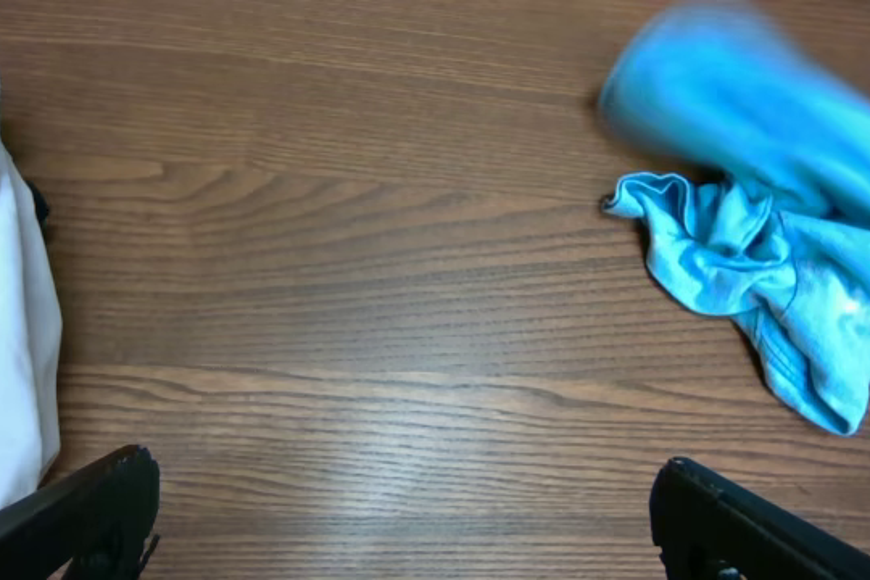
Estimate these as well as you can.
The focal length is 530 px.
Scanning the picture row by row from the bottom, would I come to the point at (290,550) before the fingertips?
yes

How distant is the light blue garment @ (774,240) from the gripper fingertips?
approx 336 millimeters

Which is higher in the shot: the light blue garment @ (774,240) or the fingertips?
the light blue garment @ (774,240)

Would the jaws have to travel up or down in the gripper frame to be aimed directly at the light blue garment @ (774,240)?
down

